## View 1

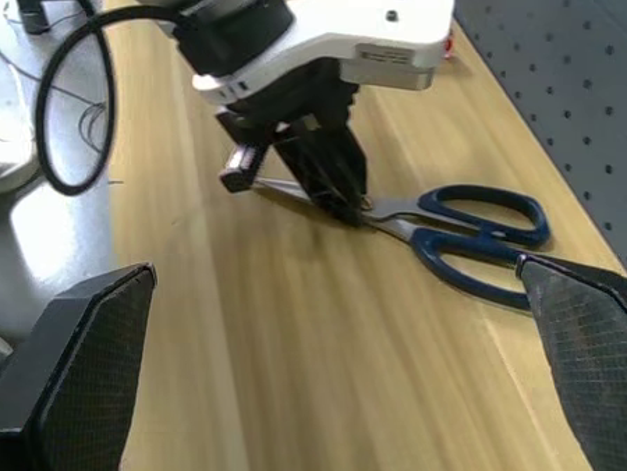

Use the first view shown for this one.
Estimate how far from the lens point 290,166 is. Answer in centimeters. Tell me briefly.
Approximately 28.8 cm.
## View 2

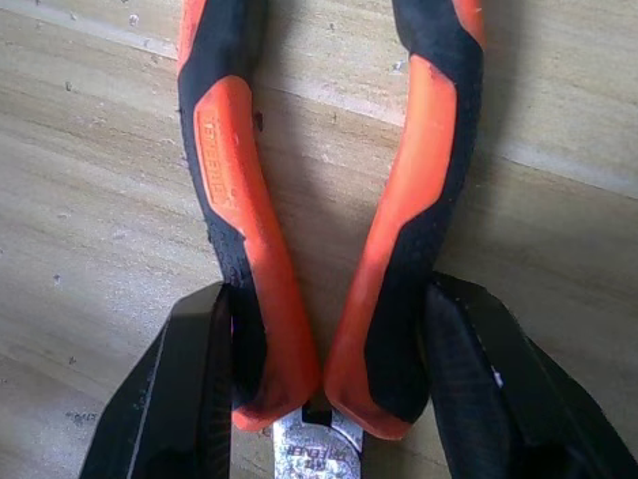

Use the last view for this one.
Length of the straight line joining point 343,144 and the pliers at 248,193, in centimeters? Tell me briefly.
About 2.4 cm.
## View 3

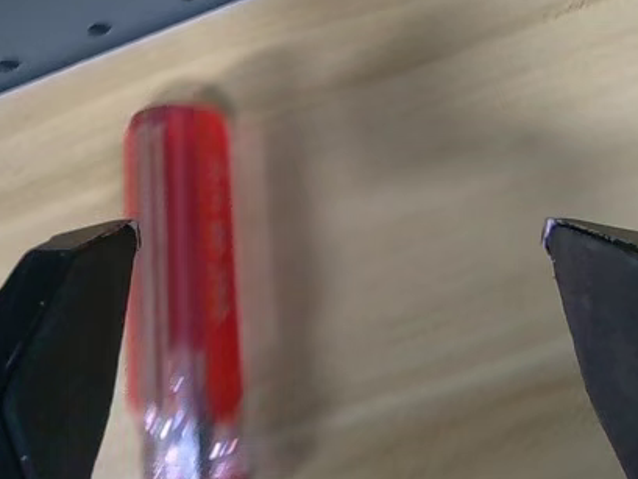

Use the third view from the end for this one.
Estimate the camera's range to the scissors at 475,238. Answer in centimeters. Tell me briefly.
Looks like 31.9 cm.
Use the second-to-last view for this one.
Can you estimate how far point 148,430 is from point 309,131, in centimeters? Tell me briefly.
Around 7.0 cm.
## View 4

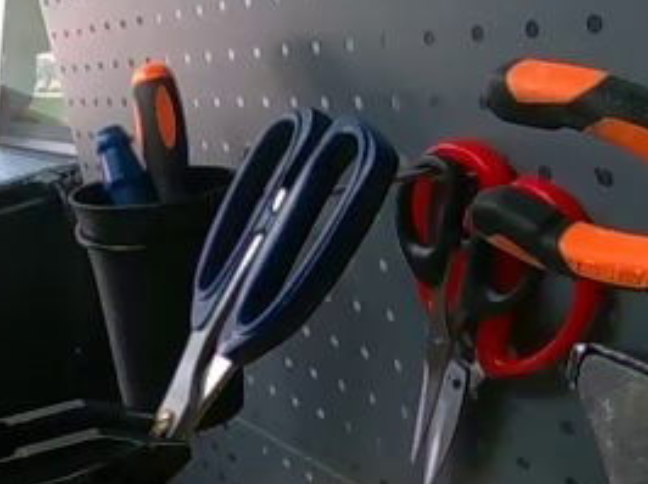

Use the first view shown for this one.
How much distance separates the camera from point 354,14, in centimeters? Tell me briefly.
Roughly 23.2 cm from the viewpoint.
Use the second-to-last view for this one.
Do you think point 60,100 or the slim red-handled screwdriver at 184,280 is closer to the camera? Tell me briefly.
Going with the slim red-handled screwdriver at 184,280.
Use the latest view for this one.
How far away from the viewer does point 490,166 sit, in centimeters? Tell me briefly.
Looks like 33.9 cm.
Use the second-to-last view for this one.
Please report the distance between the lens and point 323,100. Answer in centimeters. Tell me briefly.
That's 14.7 cm.
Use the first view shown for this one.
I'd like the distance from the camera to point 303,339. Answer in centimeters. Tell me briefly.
27.5 cm, roughly.
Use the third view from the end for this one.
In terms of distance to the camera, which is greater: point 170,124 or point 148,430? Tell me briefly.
I think point 170,124.
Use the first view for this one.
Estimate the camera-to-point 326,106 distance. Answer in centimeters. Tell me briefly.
It's roughly 26.0 cm from the lens.
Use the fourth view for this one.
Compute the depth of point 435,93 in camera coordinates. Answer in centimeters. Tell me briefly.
Close to 36.9 cm.
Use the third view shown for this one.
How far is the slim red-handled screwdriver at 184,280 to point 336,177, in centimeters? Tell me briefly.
That's roughly 4.2 cm.
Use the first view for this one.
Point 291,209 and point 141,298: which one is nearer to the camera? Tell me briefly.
Point 141,298 is closest.
